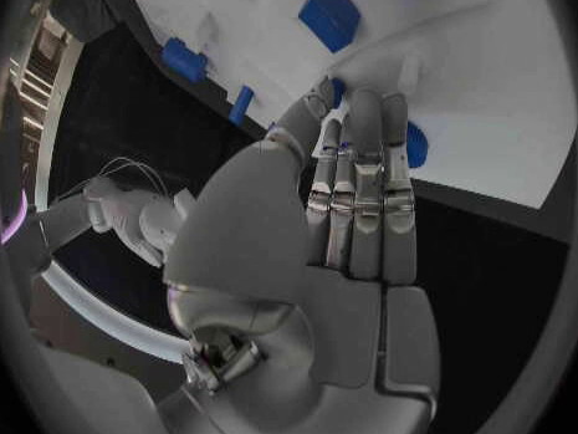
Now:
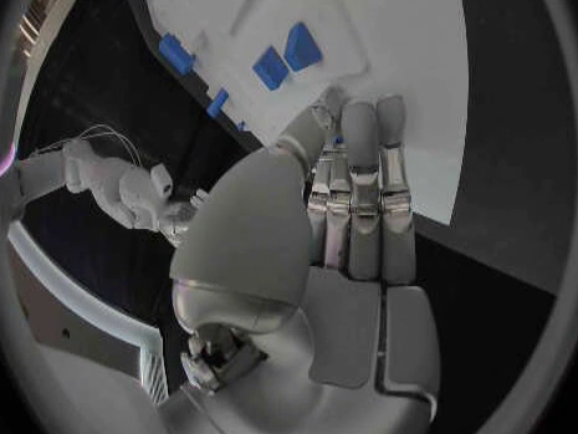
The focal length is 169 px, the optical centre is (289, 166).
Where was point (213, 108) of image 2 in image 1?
[237, 115]
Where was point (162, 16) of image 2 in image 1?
[158, 18]
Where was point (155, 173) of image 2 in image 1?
[179, 200]
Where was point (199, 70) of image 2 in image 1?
[213, 74]
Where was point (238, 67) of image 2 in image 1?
[262, 49]
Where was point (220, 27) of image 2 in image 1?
out of view
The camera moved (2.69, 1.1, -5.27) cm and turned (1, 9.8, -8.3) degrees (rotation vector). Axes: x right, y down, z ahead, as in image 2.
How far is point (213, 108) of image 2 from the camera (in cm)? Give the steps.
In image 1: (237, 115)
Lens distortion: too large to triangulate
Depth ≈ 23.3 cm
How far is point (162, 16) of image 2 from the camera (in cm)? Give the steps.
In image 1: (158, 18)
Lens distortion: too large to triangulate
Depth ≈ 15.3 cm
